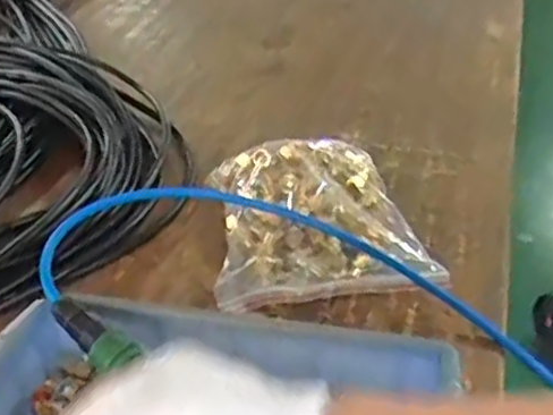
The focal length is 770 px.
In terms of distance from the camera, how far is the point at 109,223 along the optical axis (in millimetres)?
749

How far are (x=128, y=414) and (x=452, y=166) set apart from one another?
0.59 metres

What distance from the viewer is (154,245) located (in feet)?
2.38

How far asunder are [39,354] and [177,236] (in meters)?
0.23

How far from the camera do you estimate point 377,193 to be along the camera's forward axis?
2.334 ft

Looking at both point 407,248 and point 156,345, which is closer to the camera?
point 156,345

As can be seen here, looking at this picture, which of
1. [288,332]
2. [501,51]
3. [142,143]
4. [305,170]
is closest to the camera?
[288,332]

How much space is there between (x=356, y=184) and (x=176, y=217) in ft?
0.59

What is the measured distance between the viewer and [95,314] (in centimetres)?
51.3

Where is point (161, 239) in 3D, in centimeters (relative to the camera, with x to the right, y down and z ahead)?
(-11.1, 3.1, 73.5)

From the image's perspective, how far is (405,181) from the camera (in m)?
0.83

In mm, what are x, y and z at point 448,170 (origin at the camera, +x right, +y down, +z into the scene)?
(184, -39, 827)

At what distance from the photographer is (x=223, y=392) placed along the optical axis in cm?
31.2

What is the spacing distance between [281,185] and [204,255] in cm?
10.4

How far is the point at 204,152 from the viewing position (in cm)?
96.9

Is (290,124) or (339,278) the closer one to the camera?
(339,278)

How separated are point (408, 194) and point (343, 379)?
35.2cm

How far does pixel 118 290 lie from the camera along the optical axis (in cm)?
69.7

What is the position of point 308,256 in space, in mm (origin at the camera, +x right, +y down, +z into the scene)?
(29, 44, 685)

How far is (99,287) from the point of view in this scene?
69.7 cm

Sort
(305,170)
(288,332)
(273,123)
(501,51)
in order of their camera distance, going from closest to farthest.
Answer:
1. (288,332)
2. (305,170)
3. (273,123)
4. (501,51)

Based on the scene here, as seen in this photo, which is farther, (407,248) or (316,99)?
(316,99)

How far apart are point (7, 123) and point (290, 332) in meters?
0.52
